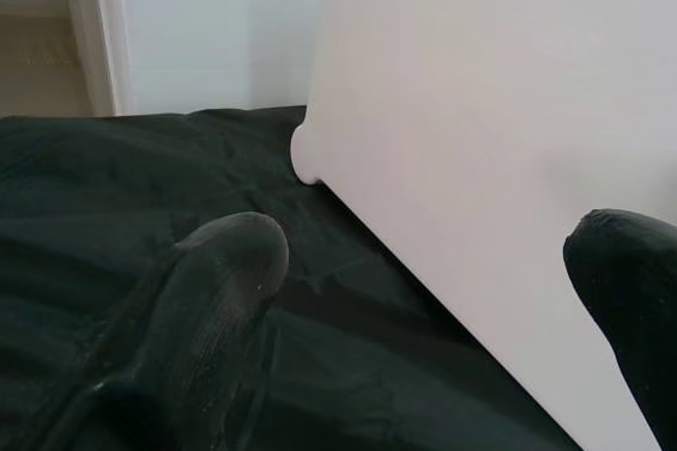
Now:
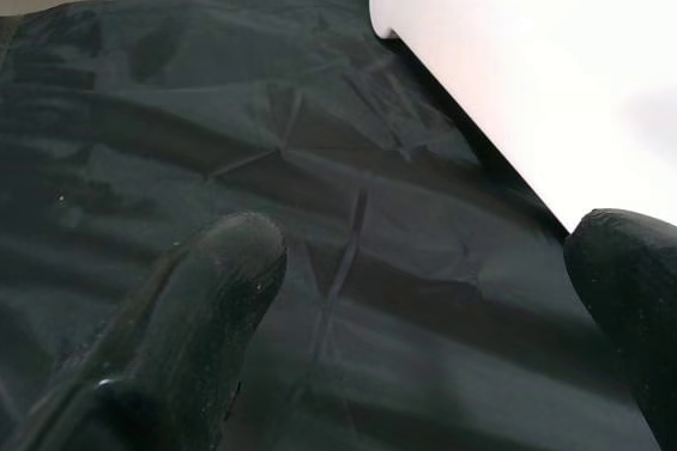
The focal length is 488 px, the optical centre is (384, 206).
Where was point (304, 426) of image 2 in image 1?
out of view
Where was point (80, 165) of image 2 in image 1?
out of view
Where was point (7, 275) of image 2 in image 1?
out of view
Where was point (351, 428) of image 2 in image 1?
out of view
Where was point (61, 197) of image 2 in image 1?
out of view
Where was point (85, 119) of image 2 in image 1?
out of view
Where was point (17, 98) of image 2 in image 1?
out of view
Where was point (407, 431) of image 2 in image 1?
out of view
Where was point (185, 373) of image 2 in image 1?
on the gripper
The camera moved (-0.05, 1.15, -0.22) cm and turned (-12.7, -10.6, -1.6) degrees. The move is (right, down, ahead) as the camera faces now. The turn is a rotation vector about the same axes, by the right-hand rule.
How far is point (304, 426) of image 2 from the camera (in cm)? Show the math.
Same point in image 1: out of view, so can't triangulate
Depth ≈ 20.5 cm
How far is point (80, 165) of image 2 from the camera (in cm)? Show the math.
Same point in image 1: out of view, so can't triangulate
Depth ≈ 28.4 cm
